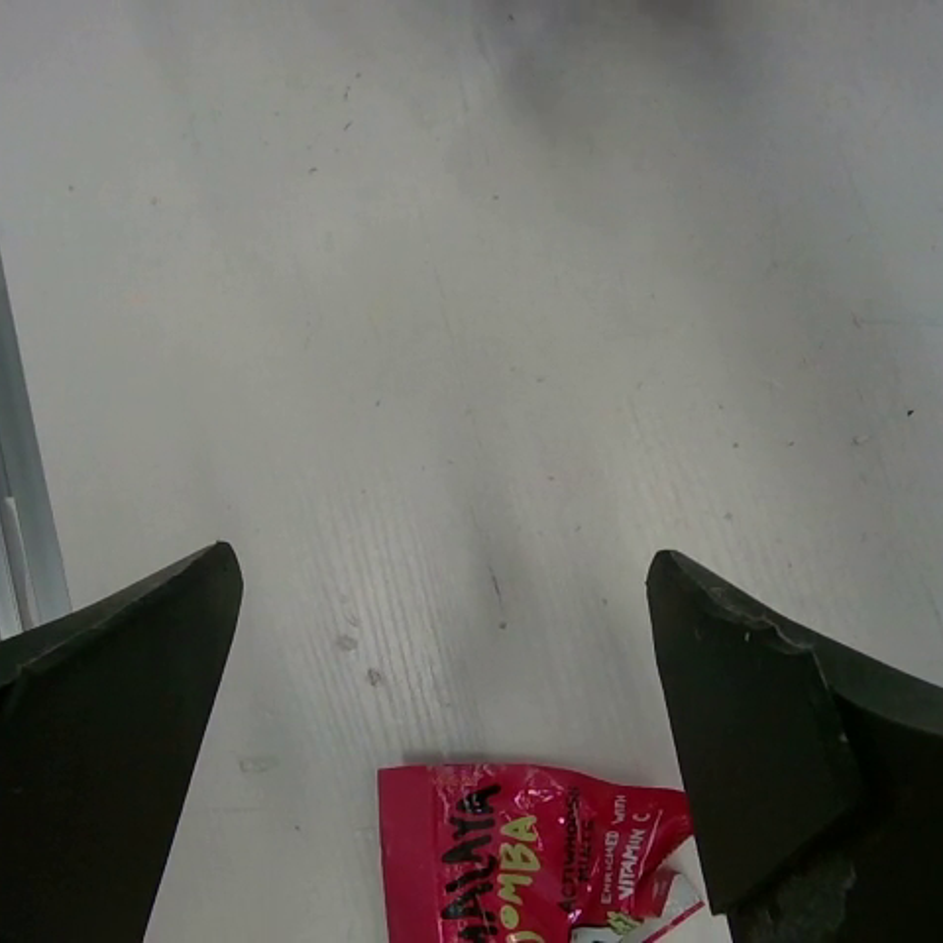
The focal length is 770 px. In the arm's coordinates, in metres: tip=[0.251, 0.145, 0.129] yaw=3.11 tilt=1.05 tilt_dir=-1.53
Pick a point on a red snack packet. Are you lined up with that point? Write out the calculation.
Red snack packet: at (498, 853)
Going straight down, the gripper lands at: (497, 584)
Offset right in the image ≈ 0.001 m
Offset up in the image ≈ -0.084 m
Image right, in the arm's axes = (cos(yaw), sin(yaw)) = (cos(3.11), sin(3.11)) = (-1.000, 0.032)
Image up, in the arm's axes = (-sin(yaw), cos(yaw)) = (-0.032, -1.000)
Move = offset right * image right + offset up * image up = 0.001 * (-1.000, 0.032) + (-0.084) * (-0.032, -1.000) = (0.002, 0.084) m
Target = tip + move = (0.251, 0.145) + (0.002, 0.084) = (0.253, 0.229) m
Length of the move = sqrt(0.002^2 + 0.084^2) = 0.084 m
Lined up (within 0.02 m)? 0.084 >= 0.02, so no
